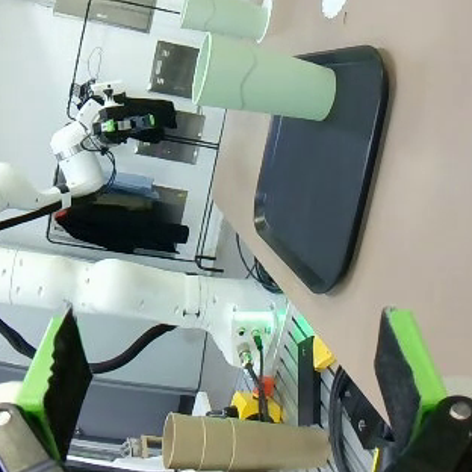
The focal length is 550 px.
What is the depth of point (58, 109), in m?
4.23
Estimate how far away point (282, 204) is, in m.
0.75
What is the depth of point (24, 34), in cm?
413.6
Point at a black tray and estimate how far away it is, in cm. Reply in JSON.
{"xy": [318, 168], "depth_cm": 64.0}
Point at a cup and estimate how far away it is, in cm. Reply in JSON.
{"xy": [241, 74], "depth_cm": 59.7}
